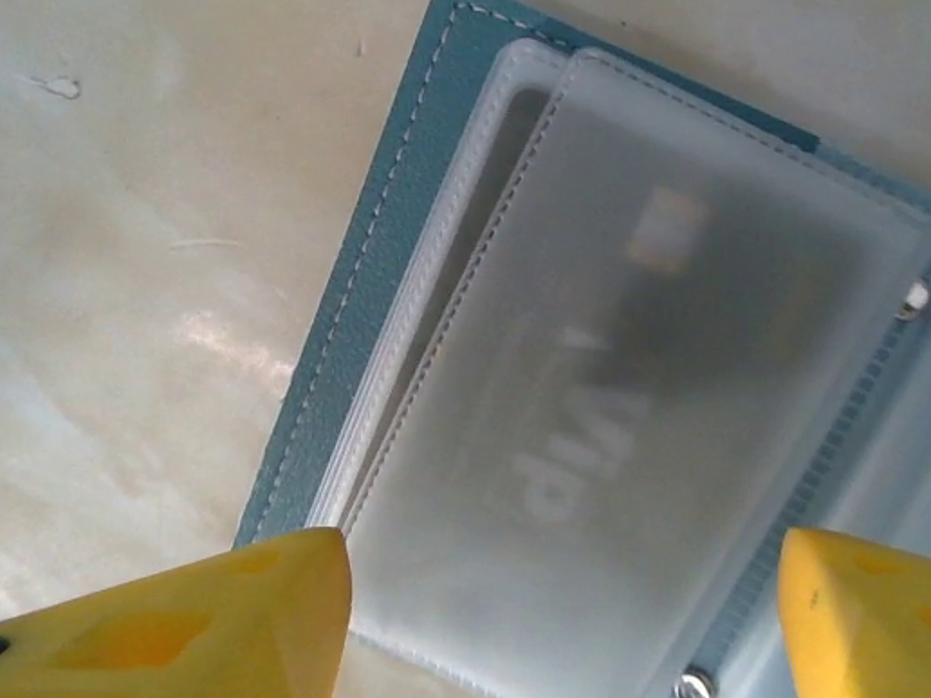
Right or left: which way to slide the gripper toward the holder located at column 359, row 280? left
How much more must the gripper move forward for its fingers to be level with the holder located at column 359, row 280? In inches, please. 1.2
